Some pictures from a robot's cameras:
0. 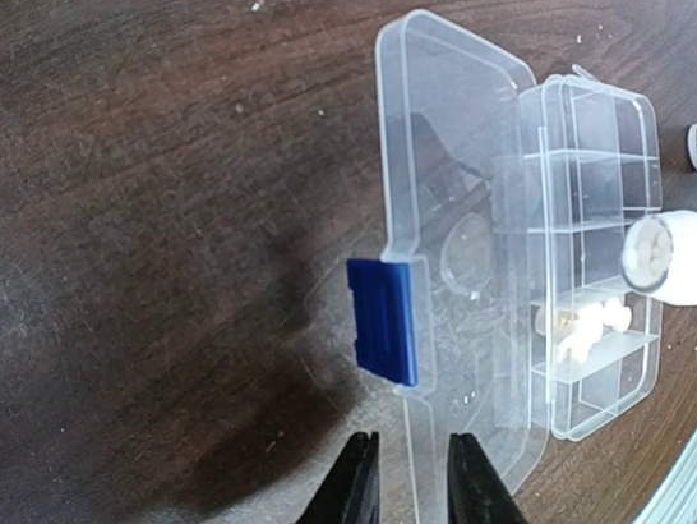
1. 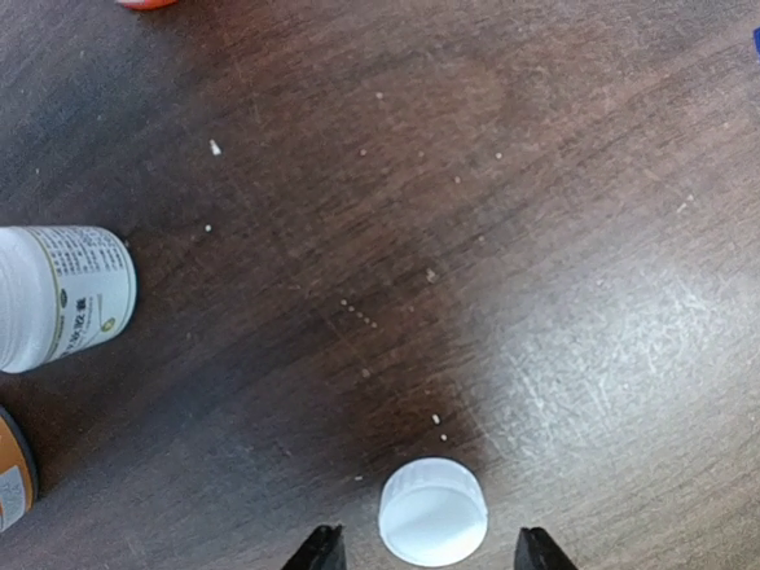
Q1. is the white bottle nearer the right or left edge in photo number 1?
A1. left

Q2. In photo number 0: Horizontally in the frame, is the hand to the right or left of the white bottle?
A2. left

